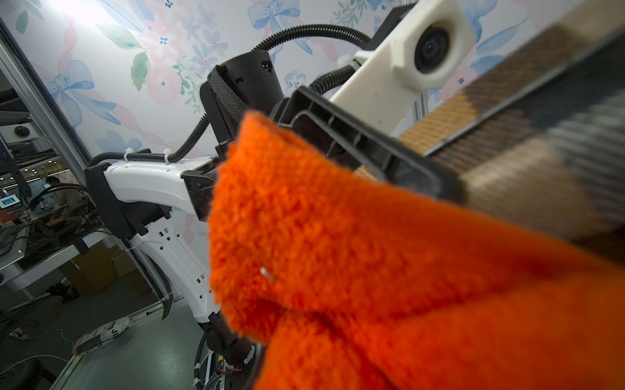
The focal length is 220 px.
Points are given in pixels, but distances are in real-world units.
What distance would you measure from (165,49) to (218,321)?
0.62 meters

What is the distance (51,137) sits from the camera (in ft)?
1.79

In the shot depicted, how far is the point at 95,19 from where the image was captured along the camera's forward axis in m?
0.52

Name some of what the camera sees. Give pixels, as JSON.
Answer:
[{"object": "orange cloth", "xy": [372, 270]}]

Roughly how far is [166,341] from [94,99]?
62.6 cm

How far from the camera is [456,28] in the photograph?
111mm

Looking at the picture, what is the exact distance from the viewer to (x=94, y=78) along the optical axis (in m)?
0.55

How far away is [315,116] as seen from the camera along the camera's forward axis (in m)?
0.07

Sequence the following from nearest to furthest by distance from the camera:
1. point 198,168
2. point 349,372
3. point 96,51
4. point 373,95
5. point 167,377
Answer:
point 349,372, point 373,95, point 198,168, point 167,377, point 96,51

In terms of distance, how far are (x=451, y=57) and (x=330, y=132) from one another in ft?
0.34

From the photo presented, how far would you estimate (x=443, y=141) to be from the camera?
0.05 m

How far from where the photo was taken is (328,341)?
0.05 meters

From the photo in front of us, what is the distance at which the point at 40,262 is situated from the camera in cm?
51.9

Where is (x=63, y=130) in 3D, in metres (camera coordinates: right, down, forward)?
(-0.601, -0.154, 0.558)

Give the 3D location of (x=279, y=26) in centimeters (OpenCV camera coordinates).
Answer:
(-5.2, -43.6, 60.5)

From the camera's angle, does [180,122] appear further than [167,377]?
Yes

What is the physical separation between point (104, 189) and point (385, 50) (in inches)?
15.52

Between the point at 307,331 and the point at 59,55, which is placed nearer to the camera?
the point at 307,331
